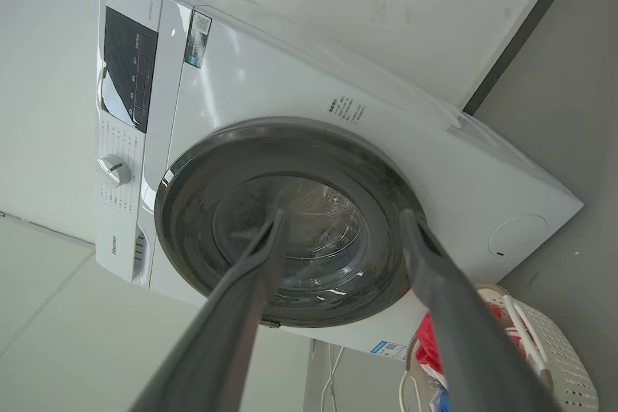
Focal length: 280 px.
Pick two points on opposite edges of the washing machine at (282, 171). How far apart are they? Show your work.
Actual size ~ 82.8 cm
Edges: (96, 117), (538, 245)
Size in the image = sqrt((538 - 96)**2 + (245 - 117)**2) = 460 px
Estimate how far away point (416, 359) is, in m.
0.597
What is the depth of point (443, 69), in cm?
93.3
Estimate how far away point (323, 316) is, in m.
0.633
